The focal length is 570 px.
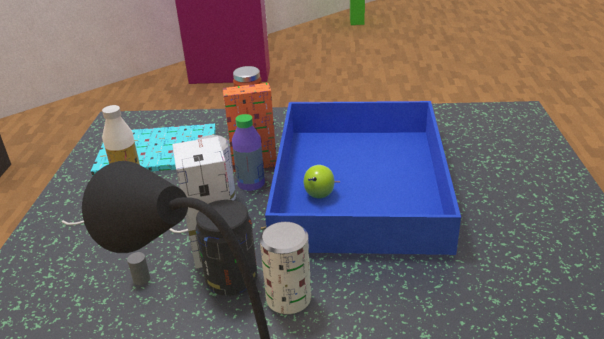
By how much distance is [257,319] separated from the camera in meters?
0.60

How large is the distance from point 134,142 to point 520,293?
703 mm

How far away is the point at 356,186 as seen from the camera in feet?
3.54

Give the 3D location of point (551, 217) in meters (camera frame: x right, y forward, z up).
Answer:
(0.426, 0.980, -0.081)

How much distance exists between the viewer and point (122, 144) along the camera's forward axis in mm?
1030

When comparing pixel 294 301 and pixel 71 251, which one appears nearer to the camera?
pixel 294 301

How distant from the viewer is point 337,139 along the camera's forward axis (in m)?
1.23

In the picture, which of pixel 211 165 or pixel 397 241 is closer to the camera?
pixel 211 165

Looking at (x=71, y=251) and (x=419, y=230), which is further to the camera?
(x=71, y=251)

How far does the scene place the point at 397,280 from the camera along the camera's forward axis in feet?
2.85

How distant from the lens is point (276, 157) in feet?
3.75

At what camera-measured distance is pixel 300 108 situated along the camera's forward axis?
1.23 m

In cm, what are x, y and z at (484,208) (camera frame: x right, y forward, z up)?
(32.0, 100.9, -6.9)

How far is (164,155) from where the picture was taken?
3.901ft

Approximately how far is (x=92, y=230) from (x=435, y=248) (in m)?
0.53

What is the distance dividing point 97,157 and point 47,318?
438 millimetres

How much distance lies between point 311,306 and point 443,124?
611mm

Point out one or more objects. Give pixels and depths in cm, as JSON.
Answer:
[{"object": "can", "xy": [286, 267], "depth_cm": 76.7}, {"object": "jar", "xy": [218, 251], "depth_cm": 80.4}, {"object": "cylinder", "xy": [138, 268], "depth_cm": 86.8}, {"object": "bottle", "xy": [247, 155], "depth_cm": 104.6}]
